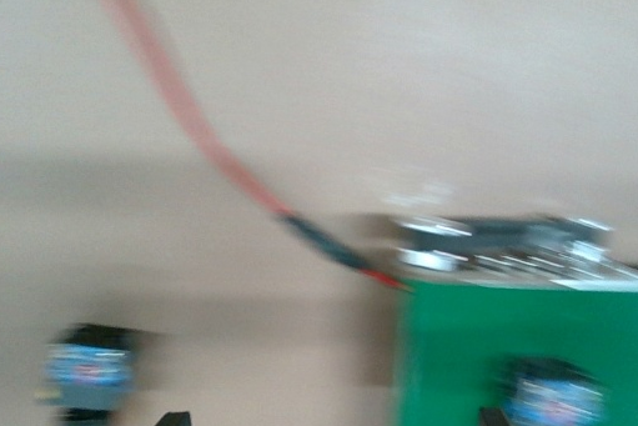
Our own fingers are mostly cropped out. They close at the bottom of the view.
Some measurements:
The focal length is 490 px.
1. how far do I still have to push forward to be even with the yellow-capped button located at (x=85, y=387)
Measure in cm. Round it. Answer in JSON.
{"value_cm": 10}
